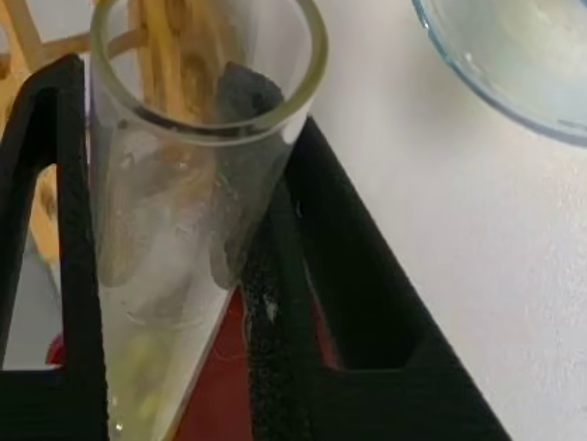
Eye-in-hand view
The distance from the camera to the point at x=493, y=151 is 27 centimetres.
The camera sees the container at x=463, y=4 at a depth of 25 centimetres.
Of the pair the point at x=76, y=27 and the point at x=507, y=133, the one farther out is the point at x=76, y=27.
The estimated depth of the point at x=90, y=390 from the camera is 8 centimetres.
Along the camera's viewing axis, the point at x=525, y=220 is 27 centimetres out.
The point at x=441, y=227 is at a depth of 29 centimetres.
